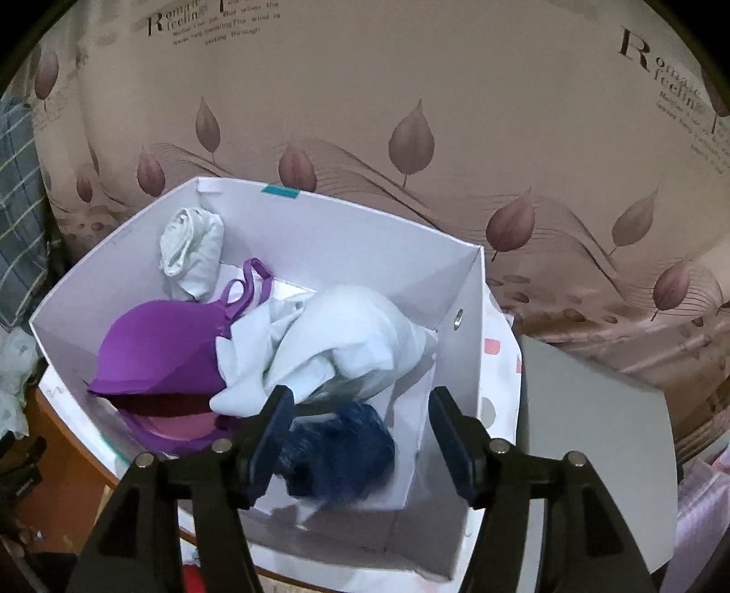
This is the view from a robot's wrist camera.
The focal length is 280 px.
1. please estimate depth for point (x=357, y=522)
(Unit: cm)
Estimated at 16.8cm.
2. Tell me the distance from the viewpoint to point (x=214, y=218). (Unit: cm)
The depth is 25.6cm.
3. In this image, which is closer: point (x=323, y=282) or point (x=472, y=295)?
Point (x=472, y=295) is the nearer one.
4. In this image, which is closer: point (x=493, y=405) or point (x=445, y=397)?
Closer: point (x=445, y=397)
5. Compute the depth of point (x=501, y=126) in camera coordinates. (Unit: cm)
21.5cm, roughly.
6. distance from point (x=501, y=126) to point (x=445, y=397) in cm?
I'd say 27.8cm.
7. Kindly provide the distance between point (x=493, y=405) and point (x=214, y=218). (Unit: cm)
Roughly 34.5cm in a straight line.
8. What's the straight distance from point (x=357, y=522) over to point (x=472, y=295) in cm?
roughly 19.1cm
